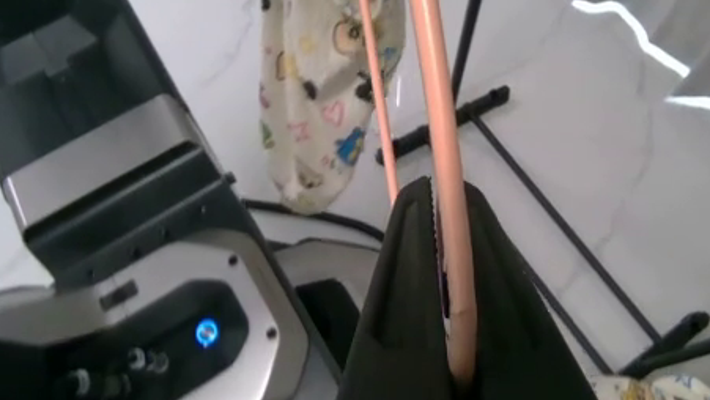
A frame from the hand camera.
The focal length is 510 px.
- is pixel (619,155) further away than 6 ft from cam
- No.
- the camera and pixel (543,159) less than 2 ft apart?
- No.
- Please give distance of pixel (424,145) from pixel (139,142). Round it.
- 3 ft.
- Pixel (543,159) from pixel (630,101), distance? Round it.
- 1 ft.
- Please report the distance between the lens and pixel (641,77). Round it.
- 4 ft.
